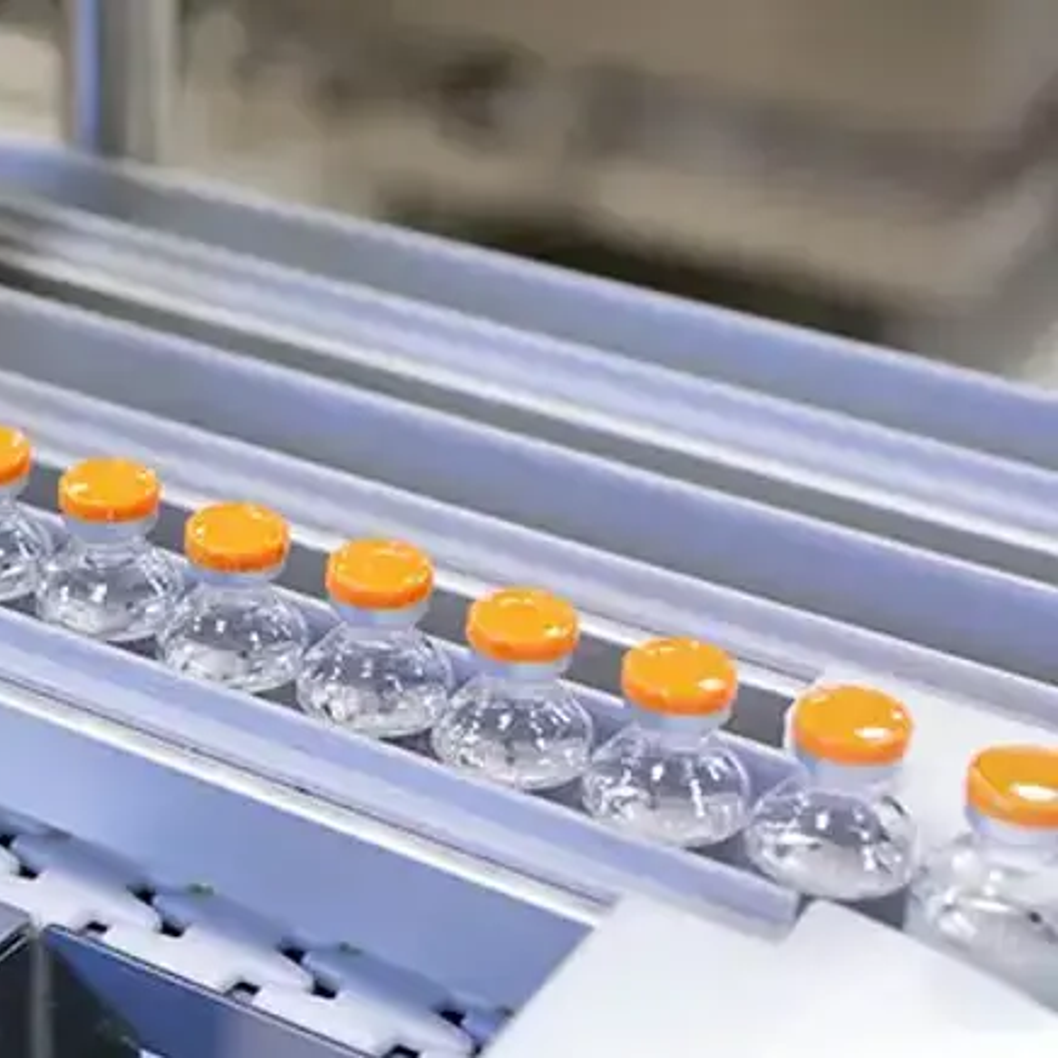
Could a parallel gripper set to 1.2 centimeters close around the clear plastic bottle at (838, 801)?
No

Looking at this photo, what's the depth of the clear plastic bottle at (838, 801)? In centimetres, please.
65.8 centimeters

